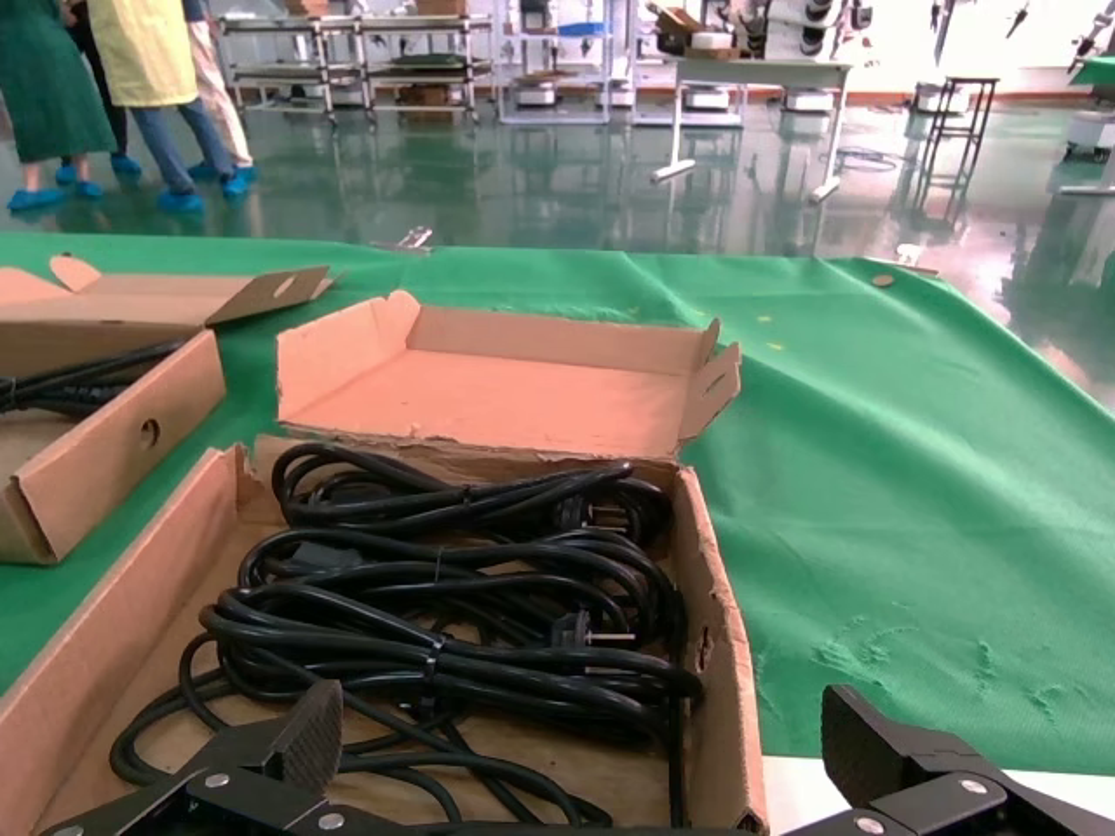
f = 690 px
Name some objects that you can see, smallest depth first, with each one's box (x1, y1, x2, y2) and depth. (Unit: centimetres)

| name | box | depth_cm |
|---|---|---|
| black power cable | [112, 444, 702, 827] | 30.8 |
| brown cardboard box | [0, 256, 329, 564] | 33.3 |
| black power cable | [0, 340, 185, 418] | 44.0 |
| brown cardboard box | [0, 293, 765, 836] | 45.4 |
| white workbench | [652, 59, 852, 202] | 280.8 |
| white metal rack | [625, 0, 747, 129] | 433.3 |
| metal shelf cart | [359, 16, 493, 124] | 443.7 |
| metal shelf cart | [220, 16, 371, 125] | 448.1 |
| white metal rack | [493, 0, 615, 125] | 476.5 |
| brown cardboard box | [399, 85, 455, 124] | 480.7 |
| white metal rack | [221, 16, 491, 127] | 481.7 |

